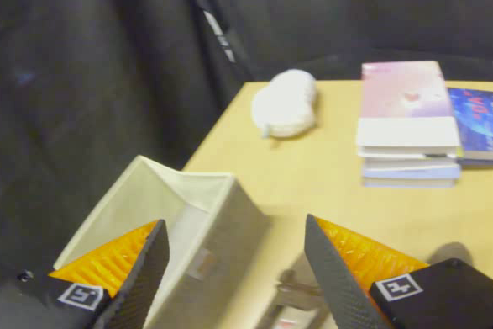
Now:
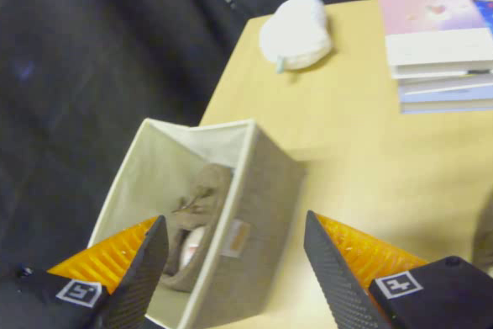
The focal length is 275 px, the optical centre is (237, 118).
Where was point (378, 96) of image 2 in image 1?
[344, 169]
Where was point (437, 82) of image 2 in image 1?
[397, 161]
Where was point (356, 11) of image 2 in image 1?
[342, 90]
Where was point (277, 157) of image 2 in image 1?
[248, 207]
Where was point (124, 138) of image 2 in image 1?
[113, 167]
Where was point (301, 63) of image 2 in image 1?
[285, 132]
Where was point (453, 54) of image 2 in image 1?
[415, 139]
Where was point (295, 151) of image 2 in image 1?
[264, 206]
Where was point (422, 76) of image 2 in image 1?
[385, 156]
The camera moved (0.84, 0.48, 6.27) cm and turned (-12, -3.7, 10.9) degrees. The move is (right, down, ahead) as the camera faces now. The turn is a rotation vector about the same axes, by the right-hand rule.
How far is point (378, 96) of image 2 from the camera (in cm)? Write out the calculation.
In image 1: (344, 169)
Lens distortion: too large to triangulate
Estimated depth ≈ 40.1 cm
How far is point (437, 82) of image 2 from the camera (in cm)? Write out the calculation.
In image 1: (397, 161)
Lens distortion: too large to triangulate
Estimated depth ≈ 29.7 cm
